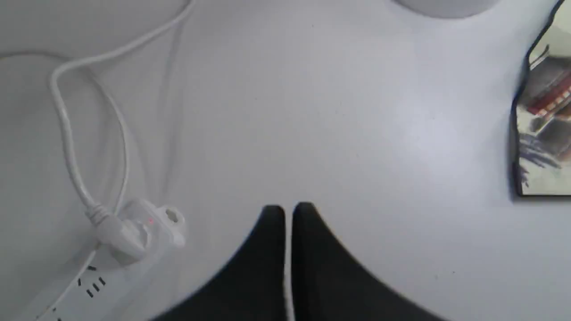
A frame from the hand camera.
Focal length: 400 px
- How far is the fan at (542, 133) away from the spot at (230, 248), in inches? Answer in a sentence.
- In the real scene, the fan at (542, 133) and the spot at (230, 248) are separated by 12.0 inches, point to point.
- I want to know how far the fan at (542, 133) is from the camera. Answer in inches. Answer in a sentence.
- Looking through the camera, the fan at (542, 133) is about 14.8 inches away.
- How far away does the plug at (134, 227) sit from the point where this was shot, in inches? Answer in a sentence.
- The plug at (134, 227) lies at roughly 13.1 inches from the camera.
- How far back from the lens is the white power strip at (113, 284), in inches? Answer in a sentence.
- The white power strip at (113, 284) appears at a camera distance of 13.1 inches.
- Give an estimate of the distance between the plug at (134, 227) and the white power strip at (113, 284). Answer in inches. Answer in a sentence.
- A string stretched from the plug at (134, 227) to the white power strip at (113, 284) would measure 2.0 inches.
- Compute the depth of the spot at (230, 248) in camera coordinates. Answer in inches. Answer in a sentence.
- As far as I can tell, the spot at (230, 248) is 14.2 inches from the camera.
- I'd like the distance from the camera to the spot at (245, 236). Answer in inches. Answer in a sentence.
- The photo places the spot at (245, 236) at a depth of 14.3 inches.
